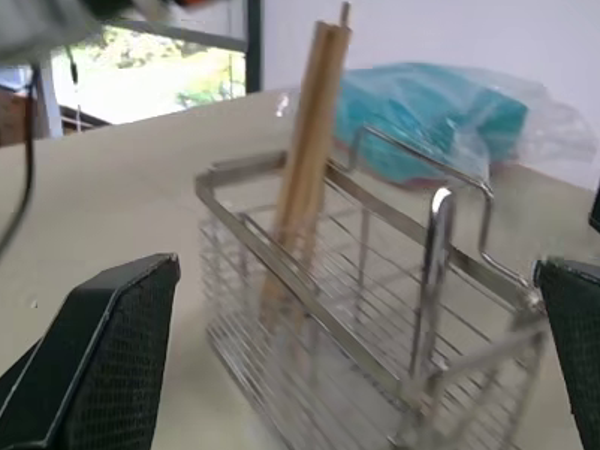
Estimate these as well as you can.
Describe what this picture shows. A metal wire basket holding wooden sticks or chopsticks sits on a pale tabletop between dark gripper fingers, with a blue-green item in clear plastic and a window behind it.
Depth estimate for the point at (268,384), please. 37.0 centimeters
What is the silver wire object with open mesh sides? It is a metal wire basket.
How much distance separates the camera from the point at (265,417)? 35.8 centimeters
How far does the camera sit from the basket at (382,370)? 21.2 centimeters
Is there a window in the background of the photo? Yes, there is a window in the background at the upper left.
